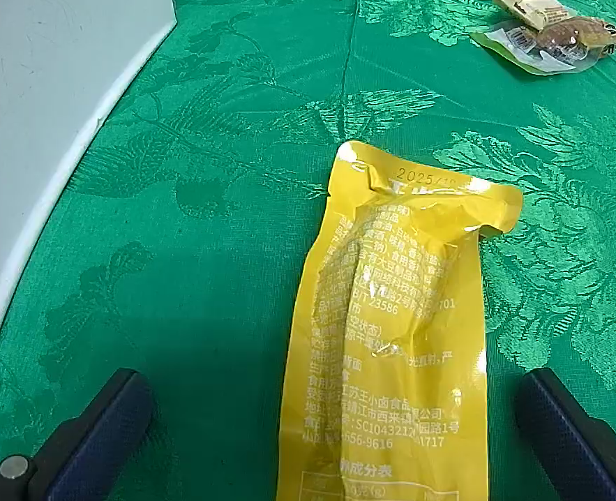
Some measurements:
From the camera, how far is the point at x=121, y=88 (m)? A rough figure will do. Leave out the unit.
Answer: 0.20
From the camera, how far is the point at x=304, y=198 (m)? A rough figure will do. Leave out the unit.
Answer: 0.15
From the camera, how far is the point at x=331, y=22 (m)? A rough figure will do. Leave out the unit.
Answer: 0.24
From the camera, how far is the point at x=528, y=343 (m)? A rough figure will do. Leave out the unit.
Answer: 0.12
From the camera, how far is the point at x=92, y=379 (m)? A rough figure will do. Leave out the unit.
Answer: 0.12
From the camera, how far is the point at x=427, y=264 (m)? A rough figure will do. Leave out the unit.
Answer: 0.11
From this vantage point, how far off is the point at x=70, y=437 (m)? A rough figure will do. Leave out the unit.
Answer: 0.08
